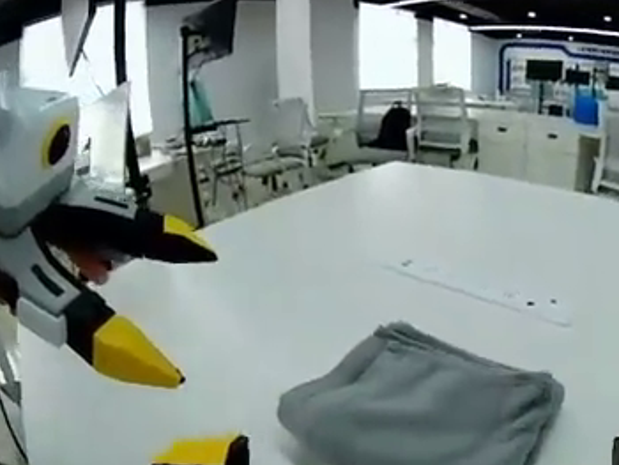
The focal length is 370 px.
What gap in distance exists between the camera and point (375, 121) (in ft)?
10.06

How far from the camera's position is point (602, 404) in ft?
0.78

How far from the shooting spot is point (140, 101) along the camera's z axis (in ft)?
13.66

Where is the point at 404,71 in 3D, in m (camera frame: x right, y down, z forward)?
(1.416, -2.729, 5.751)

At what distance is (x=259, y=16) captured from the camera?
4695 mm

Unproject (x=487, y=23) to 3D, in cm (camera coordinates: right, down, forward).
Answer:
(296.4, -405.7, 568.7)

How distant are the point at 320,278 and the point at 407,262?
0.443 feet

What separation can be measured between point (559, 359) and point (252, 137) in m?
4.93

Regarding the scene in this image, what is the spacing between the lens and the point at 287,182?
405.6 centimetres

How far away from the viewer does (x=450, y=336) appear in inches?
14.98

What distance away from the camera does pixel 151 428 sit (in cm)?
32.3

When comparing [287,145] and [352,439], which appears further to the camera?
[287,145]

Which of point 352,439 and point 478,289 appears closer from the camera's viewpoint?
point 352,439

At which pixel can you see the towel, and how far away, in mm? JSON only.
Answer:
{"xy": [428, 425], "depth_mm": 234}

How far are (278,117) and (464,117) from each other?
185.6 cm

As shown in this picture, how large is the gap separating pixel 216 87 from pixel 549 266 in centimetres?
478.7

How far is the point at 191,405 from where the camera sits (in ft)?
1.14

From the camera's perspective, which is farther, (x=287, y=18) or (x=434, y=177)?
(x=287, y=18)
